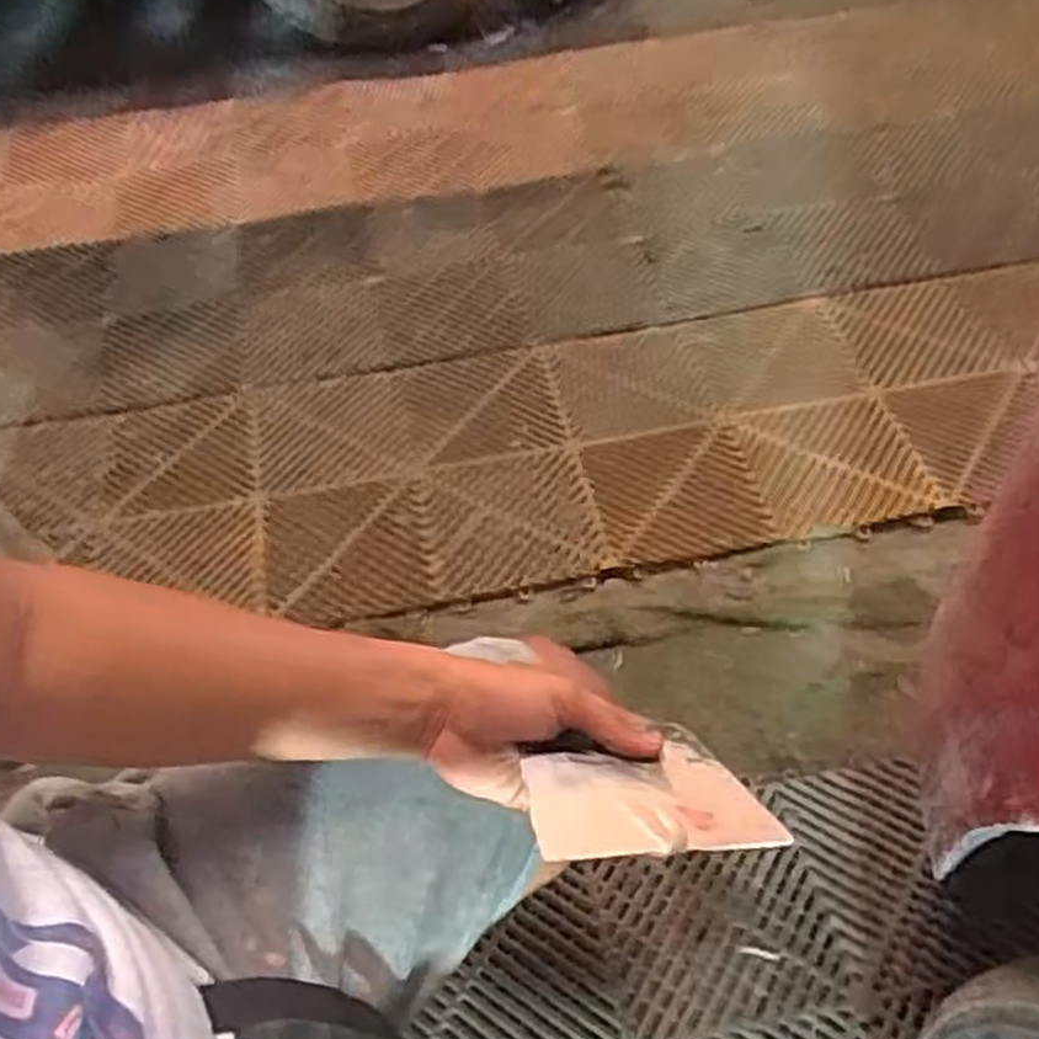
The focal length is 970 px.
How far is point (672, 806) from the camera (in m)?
0.531
